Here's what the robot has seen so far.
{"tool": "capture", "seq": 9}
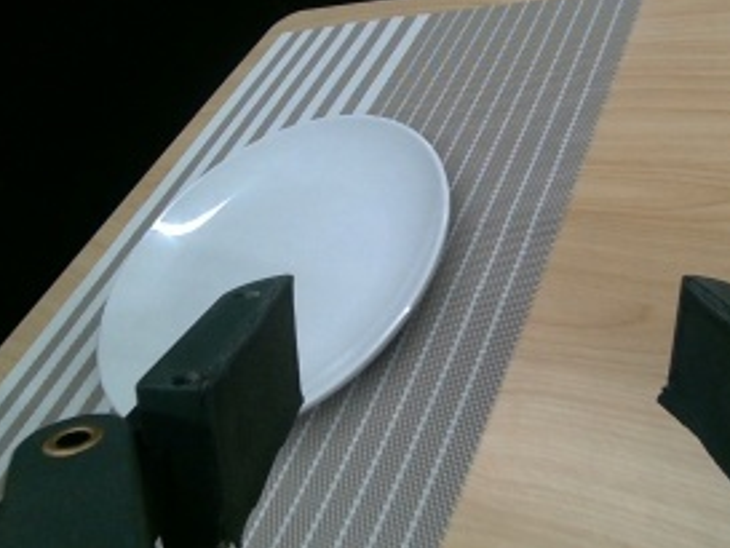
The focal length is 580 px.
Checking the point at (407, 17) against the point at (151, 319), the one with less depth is the point at (151, 319).
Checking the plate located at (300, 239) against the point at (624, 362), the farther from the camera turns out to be the plate located at (300, 239).
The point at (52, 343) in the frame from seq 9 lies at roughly 37cm from the camera.
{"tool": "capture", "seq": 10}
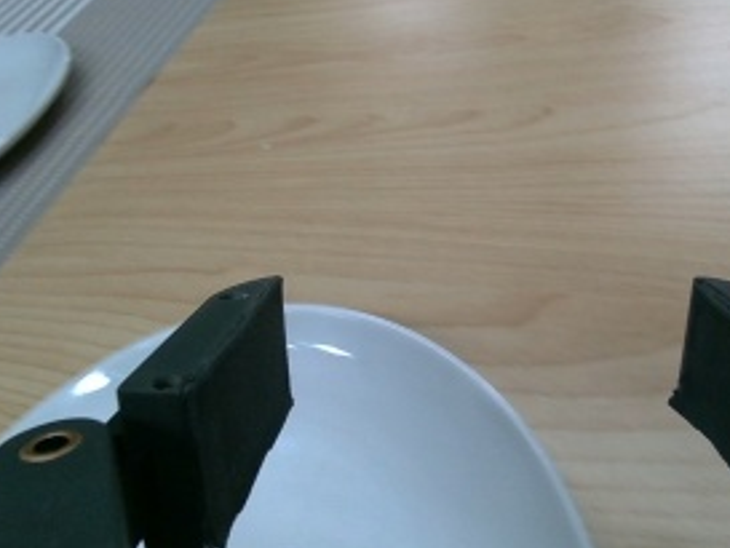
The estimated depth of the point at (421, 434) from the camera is 17cm.
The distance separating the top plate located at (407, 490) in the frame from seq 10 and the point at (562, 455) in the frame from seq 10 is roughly 4cm.
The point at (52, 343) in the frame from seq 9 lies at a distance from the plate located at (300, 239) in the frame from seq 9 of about 17cm.
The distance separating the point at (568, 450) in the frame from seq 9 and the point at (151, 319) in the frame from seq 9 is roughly 24cm.
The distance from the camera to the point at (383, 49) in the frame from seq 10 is 32cm.
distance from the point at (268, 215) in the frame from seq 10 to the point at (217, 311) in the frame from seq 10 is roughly 18cm
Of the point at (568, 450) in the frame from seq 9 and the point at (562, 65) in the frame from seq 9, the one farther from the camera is the point at (562, 65) in the frame from seq 9.
